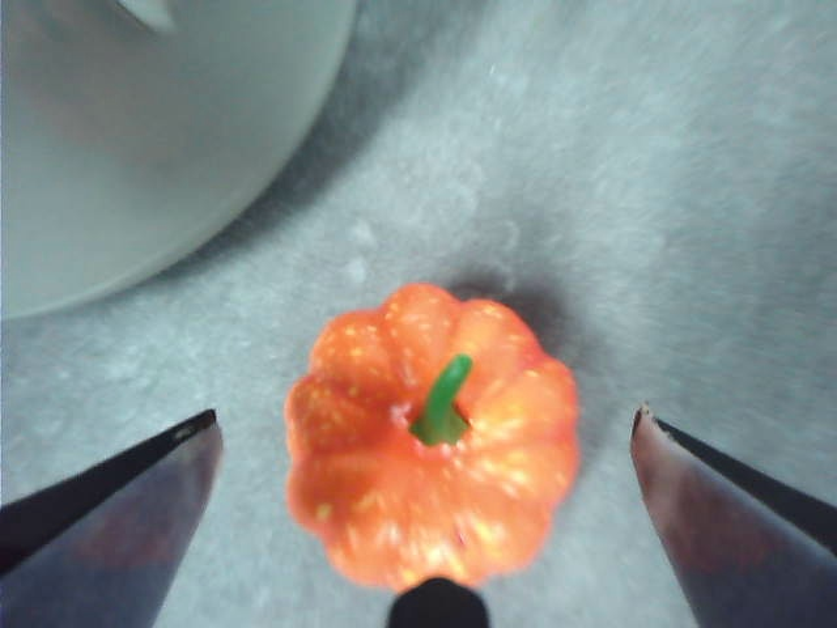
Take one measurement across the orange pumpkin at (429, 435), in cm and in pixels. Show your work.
Actual size ≈ 7.5 cm
Edges: (287, 440), (575, 431)
Apparent size = √((575 − 287)² + (440 − 431)²) = 288 px
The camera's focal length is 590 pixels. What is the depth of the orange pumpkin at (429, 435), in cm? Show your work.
Distance from the camera = focal length × actual size ÷ apparent size = 590 × 7.5 ÷ 288 = 15.4 cm
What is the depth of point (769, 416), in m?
0.19
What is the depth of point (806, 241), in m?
0.20
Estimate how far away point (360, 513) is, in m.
0.14
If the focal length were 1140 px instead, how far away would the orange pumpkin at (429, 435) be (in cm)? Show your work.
Distance from the camera = focal length × actual size ÷ apparent size = 1140 × 7.5 ÷ 288 = 29.7 cm
